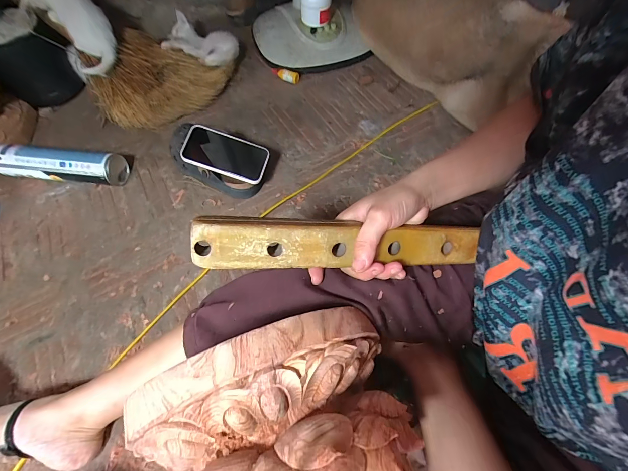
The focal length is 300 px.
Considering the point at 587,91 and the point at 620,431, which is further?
the point at 587,91

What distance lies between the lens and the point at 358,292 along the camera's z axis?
0.292 metres

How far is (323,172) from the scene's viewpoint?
2.028 feet

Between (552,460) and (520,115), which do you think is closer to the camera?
(552,460)

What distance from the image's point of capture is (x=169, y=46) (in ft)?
2.349

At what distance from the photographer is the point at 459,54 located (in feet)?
1.983

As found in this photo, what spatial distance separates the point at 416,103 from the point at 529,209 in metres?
0.548

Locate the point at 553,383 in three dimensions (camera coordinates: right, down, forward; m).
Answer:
(0.181, 0.111, 0.227)

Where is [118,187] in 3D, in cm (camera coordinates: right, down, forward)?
(-40.0, -9.8, 61.7)

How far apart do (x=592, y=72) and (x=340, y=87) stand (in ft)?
1.890

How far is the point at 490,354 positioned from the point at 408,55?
0.653 m

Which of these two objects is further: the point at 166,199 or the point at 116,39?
the point at 116,39

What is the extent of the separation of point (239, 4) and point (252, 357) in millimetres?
1008

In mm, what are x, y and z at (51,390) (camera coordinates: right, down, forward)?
(-393, 232, 452)

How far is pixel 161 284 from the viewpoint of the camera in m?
0.522

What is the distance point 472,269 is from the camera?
1.089ft

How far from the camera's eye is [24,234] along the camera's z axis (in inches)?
23.05

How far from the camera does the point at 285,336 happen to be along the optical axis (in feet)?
0.742

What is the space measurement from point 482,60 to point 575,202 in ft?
1.572

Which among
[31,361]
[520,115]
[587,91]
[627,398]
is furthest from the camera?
[31,361]

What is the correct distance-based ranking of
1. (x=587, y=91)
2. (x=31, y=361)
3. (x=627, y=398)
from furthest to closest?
(x=31, y=361), (x=587, y=91), (x=627, y=398)

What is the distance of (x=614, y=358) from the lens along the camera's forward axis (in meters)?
0.198

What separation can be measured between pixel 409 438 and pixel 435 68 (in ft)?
2.218
